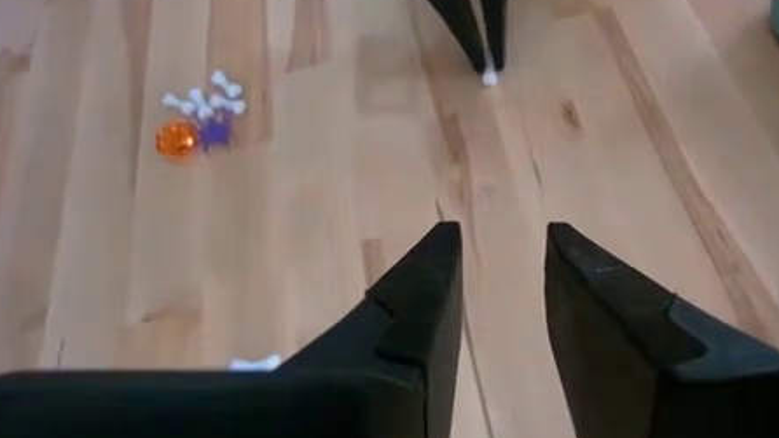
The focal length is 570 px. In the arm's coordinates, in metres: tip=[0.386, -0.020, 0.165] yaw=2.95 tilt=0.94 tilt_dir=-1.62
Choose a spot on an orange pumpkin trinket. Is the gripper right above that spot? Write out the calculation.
Orange pumpkin trinket: pixel (177, 136)
Going straight down, the gripper lands at: (551, 401)
Offset right in the picture ≈ -0.214 m
Offset up in the picture ≈ 0.152 m
Picture right, in the arm's axes = (cos(yaw), sin(yaw)) = (cos(2.95), sin(2.95)) = (-0.982, 0.190)
Picture up, in the arm's axes = (-sin(yaw), cos(yaw)) = (-0.190, -0.982)
Move = offset right * picture right + offset up * picture up = -0.214 * (-0.982, 0.190) + 0.152 * (-0.190, -0.982) = (0.181, -0.190) m
Target = tip + move = (0.386, -0.020) + (0.181, -0.190) = (0.567, -0.210) m
Distance to move = sqrt(0.181^2 + (-0.190)^2) = 0.262 m
Lined up (within 0.02 m)? 0.262 >= 0.02, so no
